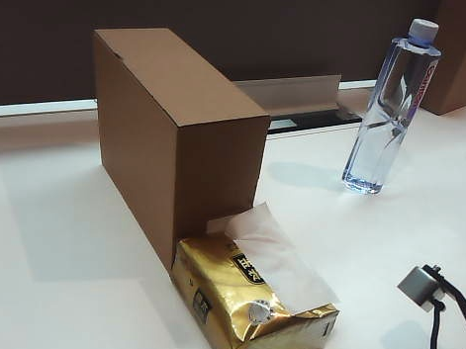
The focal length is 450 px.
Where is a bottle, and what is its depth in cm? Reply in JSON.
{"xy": [412, 59], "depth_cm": 54.8}
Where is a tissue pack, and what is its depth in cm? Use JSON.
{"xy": [250, 331], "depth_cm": 35.9}
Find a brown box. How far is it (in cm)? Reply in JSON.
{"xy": [183, 133], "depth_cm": 36.5}
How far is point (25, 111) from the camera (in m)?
0.683
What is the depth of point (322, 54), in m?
0.866
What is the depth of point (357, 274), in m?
0.520
